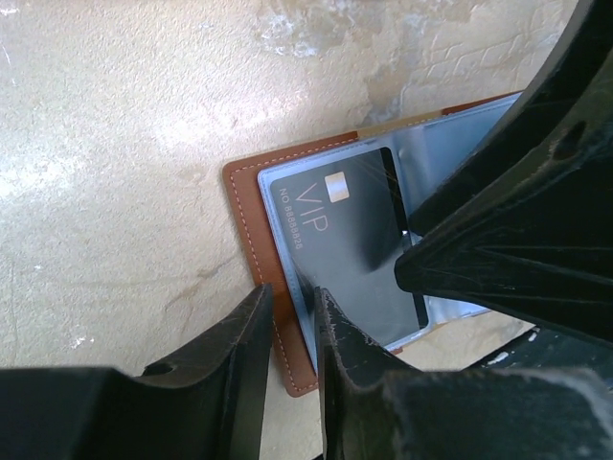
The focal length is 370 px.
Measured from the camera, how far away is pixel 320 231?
0.501 ft

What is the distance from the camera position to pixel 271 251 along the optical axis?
15.1 centimetres

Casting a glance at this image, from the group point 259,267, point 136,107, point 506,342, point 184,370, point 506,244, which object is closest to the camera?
point 184,370

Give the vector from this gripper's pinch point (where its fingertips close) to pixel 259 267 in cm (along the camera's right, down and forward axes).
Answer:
(-1.4, -1.0, 0.3)

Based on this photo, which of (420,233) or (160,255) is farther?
(420,233)

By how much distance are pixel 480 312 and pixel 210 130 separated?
15.2 centimetres

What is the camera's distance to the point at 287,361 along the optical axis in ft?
0.530

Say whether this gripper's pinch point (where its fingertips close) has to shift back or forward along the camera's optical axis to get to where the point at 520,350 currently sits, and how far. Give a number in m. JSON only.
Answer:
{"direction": "forward", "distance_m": 0.061}

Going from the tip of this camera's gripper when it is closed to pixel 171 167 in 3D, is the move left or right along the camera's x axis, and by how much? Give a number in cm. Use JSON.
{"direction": "left", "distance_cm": 4.4}

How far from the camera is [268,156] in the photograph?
0.148 meters

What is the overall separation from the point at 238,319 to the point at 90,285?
0.066m

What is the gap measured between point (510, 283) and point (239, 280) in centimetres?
9.9

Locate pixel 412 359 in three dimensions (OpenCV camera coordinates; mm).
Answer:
(50, 64, 187)

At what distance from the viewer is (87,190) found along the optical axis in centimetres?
13.0

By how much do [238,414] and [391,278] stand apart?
9.5cm

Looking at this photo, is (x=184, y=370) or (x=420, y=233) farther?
(x=420, y=233)

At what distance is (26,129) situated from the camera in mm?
121

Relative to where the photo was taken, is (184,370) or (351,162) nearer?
(184,370)

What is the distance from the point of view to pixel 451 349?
19.5 cm

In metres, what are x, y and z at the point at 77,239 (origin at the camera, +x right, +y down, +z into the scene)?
(-0.083, 0.002, 0.131)

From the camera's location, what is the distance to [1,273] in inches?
4.90

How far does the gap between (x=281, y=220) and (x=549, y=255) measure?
0.091m

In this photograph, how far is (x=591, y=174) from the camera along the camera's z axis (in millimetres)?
84

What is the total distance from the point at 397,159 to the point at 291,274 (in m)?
0.066

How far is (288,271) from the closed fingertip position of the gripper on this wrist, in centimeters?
1.0

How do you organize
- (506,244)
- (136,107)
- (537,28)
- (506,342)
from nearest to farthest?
(506,244), (136,107), (537,28), (506,342)

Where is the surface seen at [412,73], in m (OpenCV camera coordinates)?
(0.044, -0.071, 0.165)
